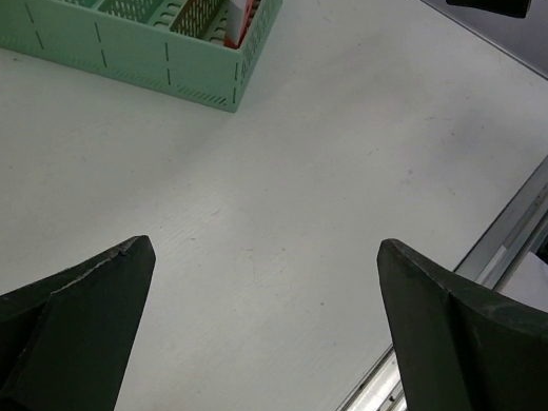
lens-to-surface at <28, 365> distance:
0.080 meters
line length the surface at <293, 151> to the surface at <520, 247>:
0.278 meters
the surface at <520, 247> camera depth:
0.458 meters
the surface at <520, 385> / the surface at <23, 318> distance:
0.087 meters
